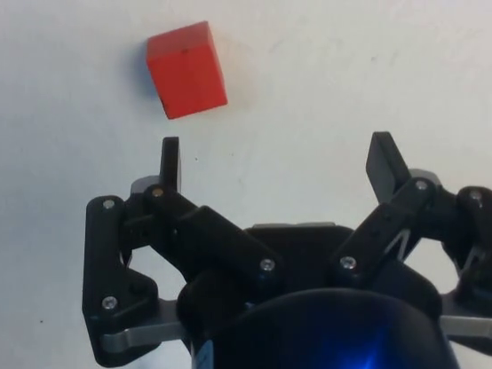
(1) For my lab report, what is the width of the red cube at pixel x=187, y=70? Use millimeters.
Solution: approximately 51 millimeters
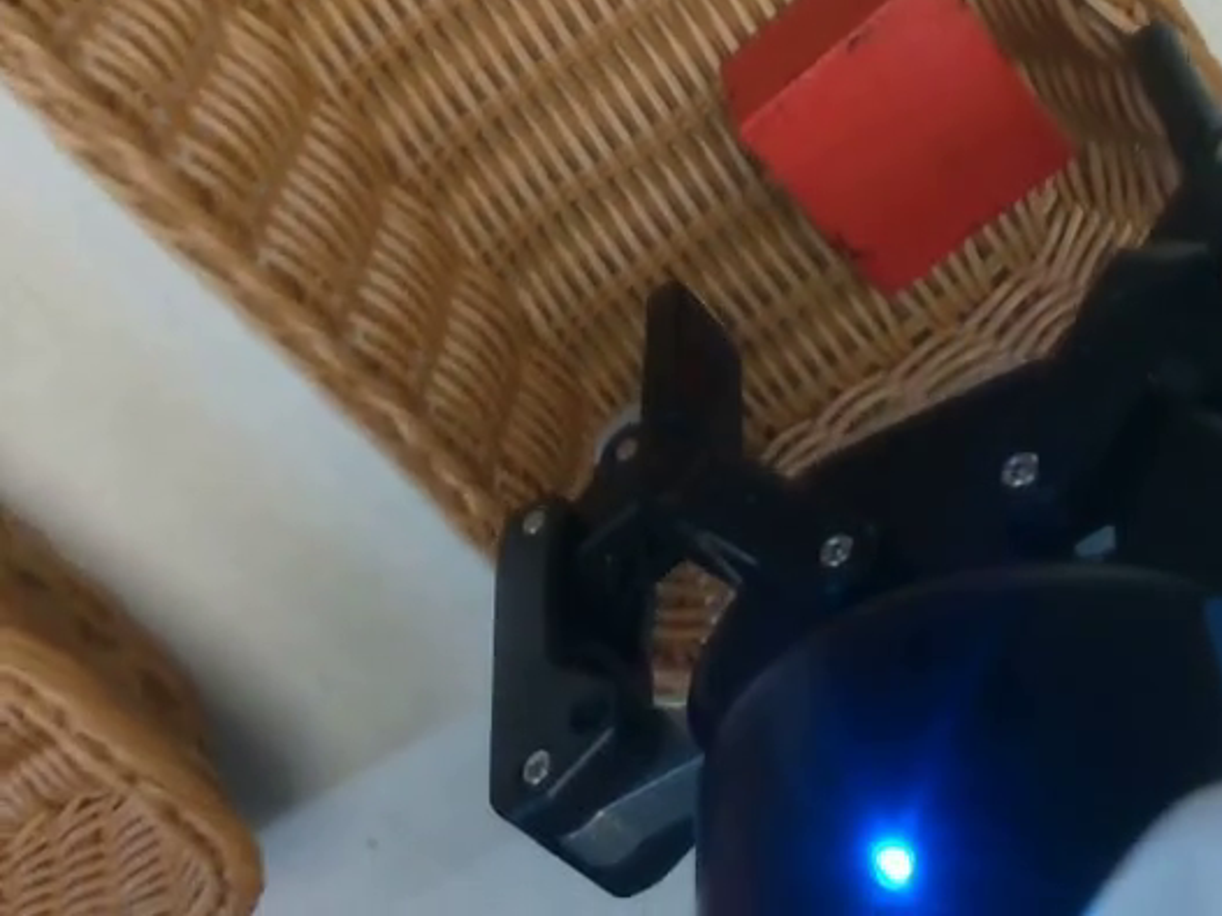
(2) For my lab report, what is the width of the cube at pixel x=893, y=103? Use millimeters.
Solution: approximately 49 millimeters
